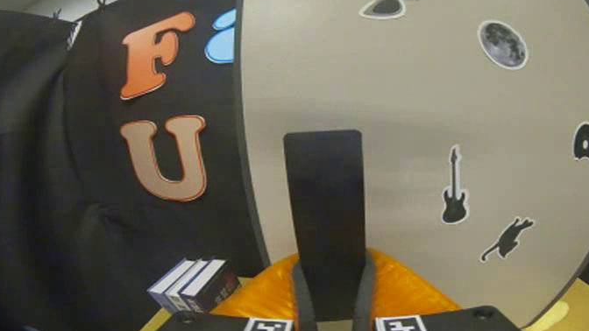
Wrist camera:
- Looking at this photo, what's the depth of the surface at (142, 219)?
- roughly 87.4 cm
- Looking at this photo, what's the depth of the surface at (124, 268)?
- roughly 87.4 cm
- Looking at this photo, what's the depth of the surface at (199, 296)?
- roughly 44.9 cm
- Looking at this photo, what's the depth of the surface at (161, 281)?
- roughly 48.8 cm
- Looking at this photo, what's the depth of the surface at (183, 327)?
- roughly 7.3 cm
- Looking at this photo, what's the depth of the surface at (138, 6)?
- roughly 78.6 cm
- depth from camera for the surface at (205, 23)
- roughly 76.4 cm
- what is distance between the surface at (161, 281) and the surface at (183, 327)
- roughly 52.0 cm
